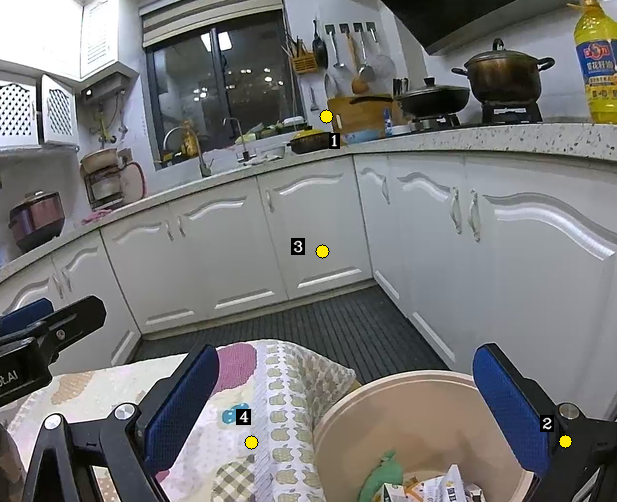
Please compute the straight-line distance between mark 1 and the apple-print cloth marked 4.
189.0 cm
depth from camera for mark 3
153.2 cm
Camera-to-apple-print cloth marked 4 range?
25.8 cm
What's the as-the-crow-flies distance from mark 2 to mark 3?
149.1 cm
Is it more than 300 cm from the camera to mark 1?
no
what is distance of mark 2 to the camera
4.1 cm
